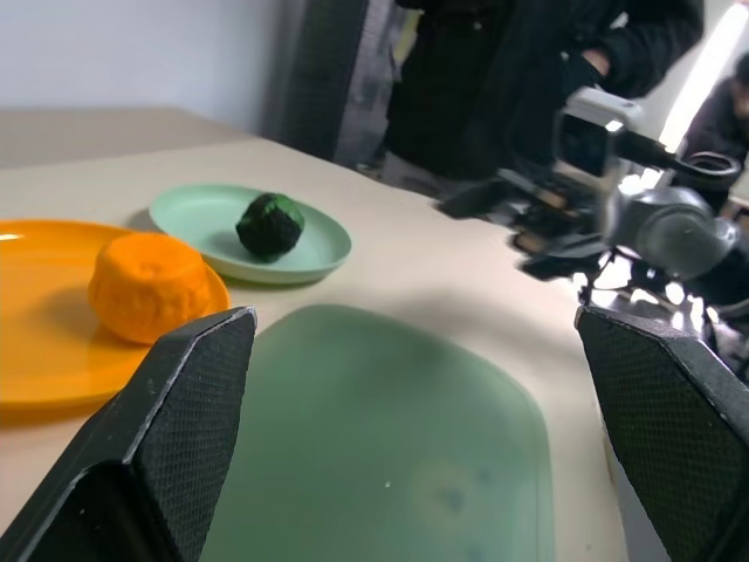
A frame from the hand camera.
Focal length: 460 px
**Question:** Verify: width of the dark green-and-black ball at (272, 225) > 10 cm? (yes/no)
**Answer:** No.

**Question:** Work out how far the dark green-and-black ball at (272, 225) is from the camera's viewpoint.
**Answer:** 406 mm.

